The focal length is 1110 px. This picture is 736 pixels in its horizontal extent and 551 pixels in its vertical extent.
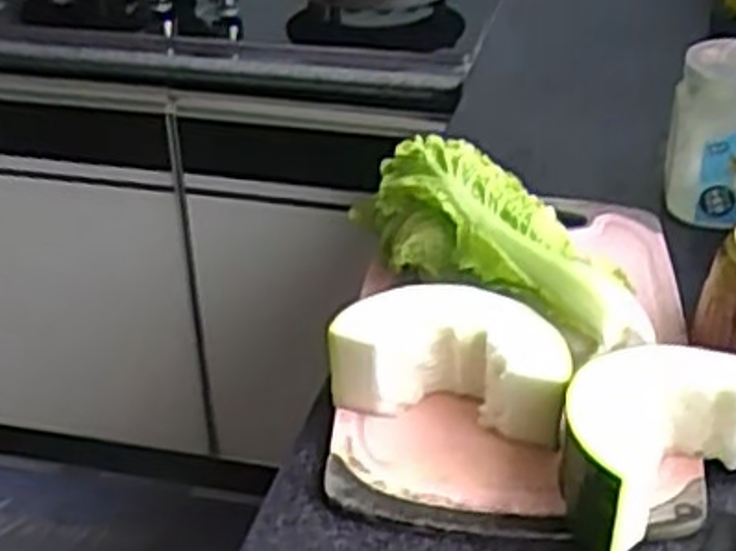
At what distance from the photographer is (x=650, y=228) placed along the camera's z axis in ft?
3.037

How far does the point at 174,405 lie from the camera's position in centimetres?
168.7

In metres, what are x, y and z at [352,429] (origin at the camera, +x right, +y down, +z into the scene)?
(-0.010, 0.100, 0.723)

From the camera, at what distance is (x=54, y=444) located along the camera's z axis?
5.922 ft

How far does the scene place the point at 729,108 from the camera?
886mm

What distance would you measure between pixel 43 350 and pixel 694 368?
1242 millimetres

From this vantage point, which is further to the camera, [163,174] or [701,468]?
[163,174]

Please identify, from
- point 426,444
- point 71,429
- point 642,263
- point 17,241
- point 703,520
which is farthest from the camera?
point 71,429

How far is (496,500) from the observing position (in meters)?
0.667

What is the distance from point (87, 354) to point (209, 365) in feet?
0.641

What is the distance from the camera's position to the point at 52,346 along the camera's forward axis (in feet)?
5.558

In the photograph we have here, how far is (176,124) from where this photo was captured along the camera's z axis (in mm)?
1394

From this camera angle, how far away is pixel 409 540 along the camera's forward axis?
2.125 ft

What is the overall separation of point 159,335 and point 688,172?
3.012 ft

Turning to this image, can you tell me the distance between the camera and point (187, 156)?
142.4 cm

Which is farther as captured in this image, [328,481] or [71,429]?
[71,429]

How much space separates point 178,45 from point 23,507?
0.850 metres

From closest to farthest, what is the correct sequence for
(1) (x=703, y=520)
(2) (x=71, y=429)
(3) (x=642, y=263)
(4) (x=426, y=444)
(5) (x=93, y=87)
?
(1) (x=703, y=520), (4) (x=426, y=444), (3) (x=642, y=263), (5) (x=93, y=87), (2) (x=71, y=429)

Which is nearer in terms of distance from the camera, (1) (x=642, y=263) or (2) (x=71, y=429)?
(1) (x=642, y=263)

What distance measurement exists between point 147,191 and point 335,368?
82.2cm

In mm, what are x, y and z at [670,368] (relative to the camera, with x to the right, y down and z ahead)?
(184, 57, 670)

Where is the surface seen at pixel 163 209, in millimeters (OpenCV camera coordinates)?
(-273, -88, 1494)

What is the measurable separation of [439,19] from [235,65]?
1.094 ft
